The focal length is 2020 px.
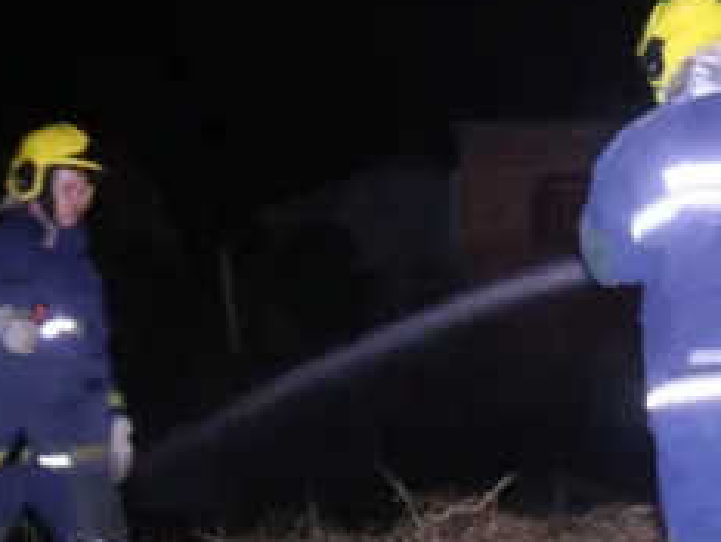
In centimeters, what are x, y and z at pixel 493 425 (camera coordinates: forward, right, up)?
(1610, 106, -123)

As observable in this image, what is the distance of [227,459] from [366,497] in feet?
7.11

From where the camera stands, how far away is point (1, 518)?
21.5ft

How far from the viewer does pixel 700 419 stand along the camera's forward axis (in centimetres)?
531

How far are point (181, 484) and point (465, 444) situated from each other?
112 inches

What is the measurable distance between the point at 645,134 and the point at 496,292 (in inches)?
46.6

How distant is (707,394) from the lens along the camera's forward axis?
530 cm

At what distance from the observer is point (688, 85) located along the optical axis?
568 centimetres

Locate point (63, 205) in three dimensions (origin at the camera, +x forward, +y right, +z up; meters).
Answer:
(6.87, -1.00, 0.22)

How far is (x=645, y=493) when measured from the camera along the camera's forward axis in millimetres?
11771

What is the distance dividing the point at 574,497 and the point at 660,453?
580cm

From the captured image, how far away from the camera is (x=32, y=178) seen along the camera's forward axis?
685 centimetres

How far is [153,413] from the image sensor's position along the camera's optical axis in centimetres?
1639

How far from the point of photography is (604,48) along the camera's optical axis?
3450cm

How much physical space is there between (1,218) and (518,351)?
14.2m

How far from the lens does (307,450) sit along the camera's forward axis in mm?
14961

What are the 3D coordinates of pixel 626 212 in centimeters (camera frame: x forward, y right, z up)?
(550, 72, 16)
